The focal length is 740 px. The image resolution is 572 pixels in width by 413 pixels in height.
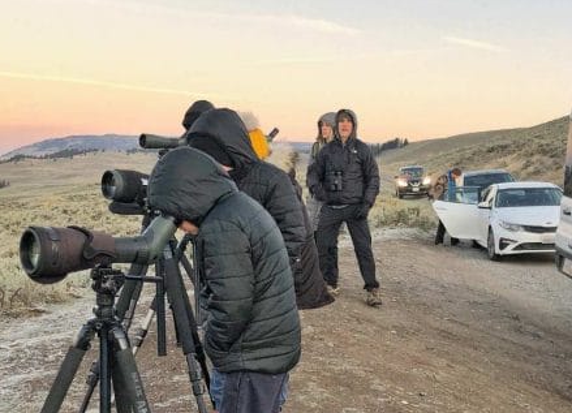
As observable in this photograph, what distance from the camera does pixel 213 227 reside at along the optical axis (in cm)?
290

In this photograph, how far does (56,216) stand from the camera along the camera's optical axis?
98.8 ft

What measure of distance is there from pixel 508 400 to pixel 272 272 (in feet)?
11.4

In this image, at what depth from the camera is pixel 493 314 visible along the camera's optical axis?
9.07 metres

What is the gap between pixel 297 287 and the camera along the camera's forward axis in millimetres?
4512

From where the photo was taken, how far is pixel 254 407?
9.93ft

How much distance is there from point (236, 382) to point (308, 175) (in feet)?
17.4

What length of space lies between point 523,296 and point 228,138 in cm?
829

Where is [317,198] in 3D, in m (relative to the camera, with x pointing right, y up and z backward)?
(0.35, 0.08, -8.22)

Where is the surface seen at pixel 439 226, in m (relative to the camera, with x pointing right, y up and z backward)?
(3.32, -0.43, -15.74)

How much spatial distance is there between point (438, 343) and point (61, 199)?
36.5 metres

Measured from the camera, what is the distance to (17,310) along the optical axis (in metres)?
8.57

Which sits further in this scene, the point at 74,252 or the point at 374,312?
the point at 374,312

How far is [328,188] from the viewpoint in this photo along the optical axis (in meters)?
8.05

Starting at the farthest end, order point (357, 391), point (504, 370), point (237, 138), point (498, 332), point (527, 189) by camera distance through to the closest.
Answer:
1. point (527, 189)
2. point (498, 332)
3. point (504, 370)
4. point (357, 391)
5. point (237, 138)

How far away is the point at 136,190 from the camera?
408cm

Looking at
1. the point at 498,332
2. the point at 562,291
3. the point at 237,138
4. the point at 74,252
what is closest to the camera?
the point at 74,252

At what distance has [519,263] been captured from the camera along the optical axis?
536 inches

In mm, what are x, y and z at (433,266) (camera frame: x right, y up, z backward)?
(2529, -1029, -12457)

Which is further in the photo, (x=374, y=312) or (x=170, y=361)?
(x=374, y=312)

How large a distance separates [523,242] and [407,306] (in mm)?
5270

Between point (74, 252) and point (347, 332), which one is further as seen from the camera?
point (347, 332)

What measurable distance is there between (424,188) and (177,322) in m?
29.5
